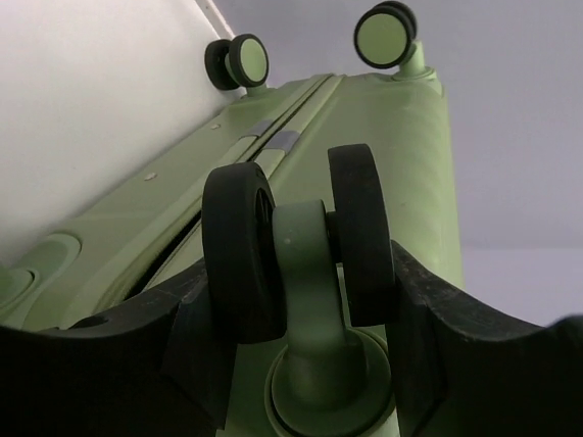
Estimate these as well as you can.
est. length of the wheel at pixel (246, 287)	5.1 cm
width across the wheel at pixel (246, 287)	2.0 cm
